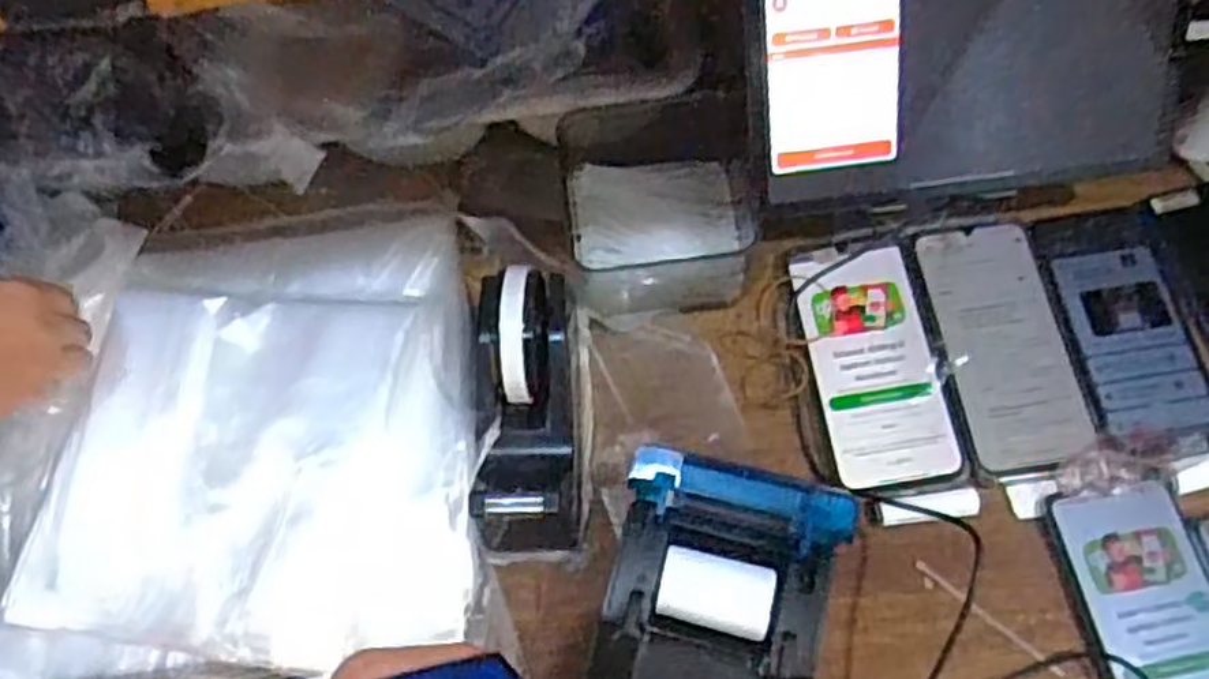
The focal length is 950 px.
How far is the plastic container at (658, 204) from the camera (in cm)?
61.0
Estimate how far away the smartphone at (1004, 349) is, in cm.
59.6
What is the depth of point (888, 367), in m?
0.593
